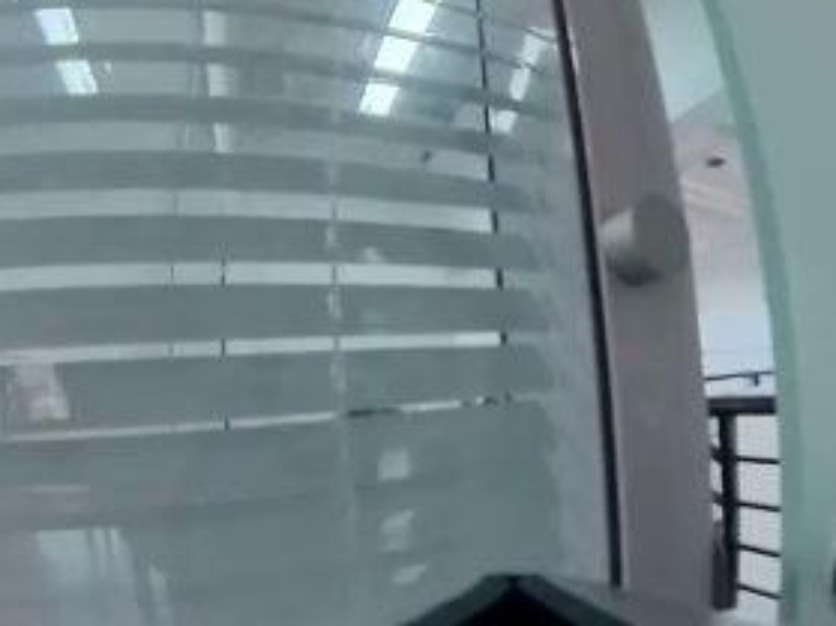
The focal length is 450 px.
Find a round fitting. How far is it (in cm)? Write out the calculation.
Location: (636, 244)
Edge pixels: (632, 204), (656, 281)
Apparent size = √((656 - 632)² + (281 - 204)²) = 81 px
True size ≈ 2.9 cm
Depth = focal length · true size / apparent size = 450 · 2.9 / 81 = 16.1 cm
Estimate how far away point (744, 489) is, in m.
1.521
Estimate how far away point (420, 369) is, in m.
0.136
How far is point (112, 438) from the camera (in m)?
0.097
